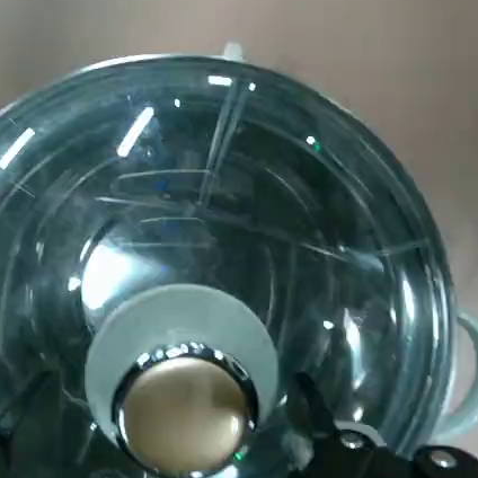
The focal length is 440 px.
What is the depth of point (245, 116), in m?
0.198
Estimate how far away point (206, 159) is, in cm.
21.3
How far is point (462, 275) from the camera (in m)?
0.336
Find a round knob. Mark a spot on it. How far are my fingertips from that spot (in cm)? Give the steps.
Where the fingertips would meet: at (176, 383), depth ≈ 15.6 cm
Round knob: at (183, 418), depth ≈ 12.4 cm
Ahead = object depth − fingertip depth = 12.4 − 15.6 = -3.2 cm
Right of the fingertips ≈ 0.4 cm
Down from the fingertips ≈ 0.0 cm
Straight-line distance = √(ahead² + right² + down²) = √((-3.2)² + 0.4² + 0.0²) = 3.2 cm
